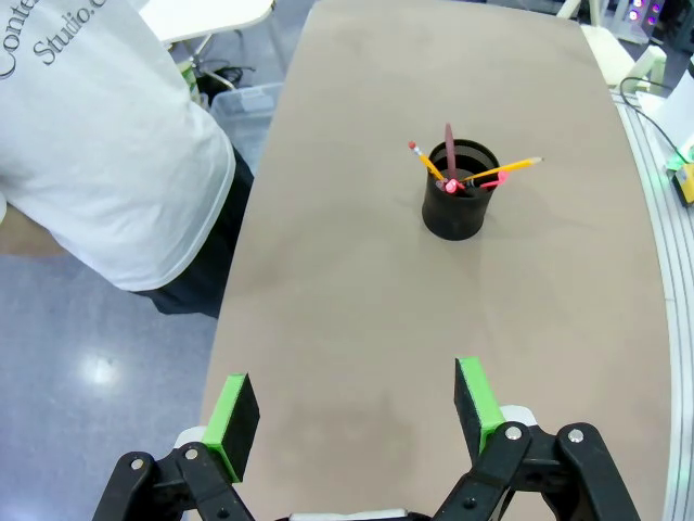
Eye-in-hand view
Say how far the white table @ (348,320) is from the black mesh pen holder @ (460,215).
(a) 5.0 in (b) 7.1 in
b

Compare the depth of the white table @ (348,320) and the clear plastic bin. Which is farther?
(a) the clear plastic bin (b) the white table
a

